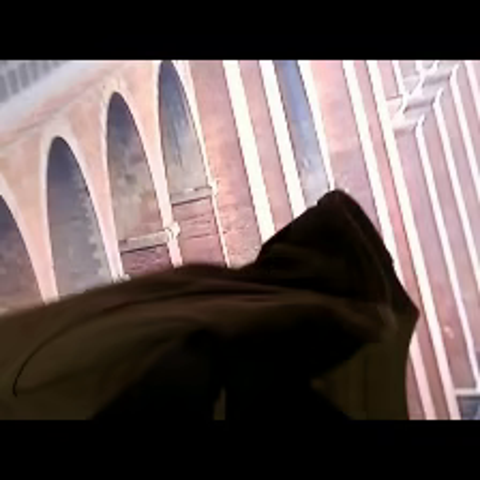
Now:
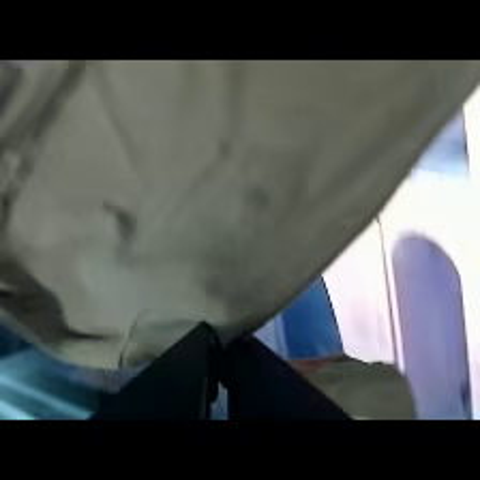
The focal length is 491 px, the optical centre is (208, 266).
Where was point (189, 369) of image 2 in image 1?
on the gripper
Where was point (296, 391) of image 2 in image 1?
on the gripper
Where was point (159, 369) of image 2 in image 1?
on the gripper
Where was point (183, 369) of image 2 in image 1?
on the gripper
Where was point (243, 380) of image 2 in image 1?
on the gripper
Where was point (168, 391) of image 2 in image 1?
on the gripper
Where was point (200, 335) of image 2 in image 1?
on the gripper
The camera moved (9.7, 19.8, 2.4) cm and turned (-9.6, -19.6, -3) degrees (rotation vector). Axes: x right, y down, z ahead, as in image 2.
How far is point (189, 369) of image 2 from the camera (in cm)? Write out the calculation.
Same point in image 1: it moves with the camera, so can't triangulate
Estimated depth ≈ 12.2 cm
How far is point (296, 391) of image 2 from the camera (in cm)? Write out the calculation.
Same point in image 1: it moves with the camera, so can't triangulate
Estimated depth ≈ 11.2 cm
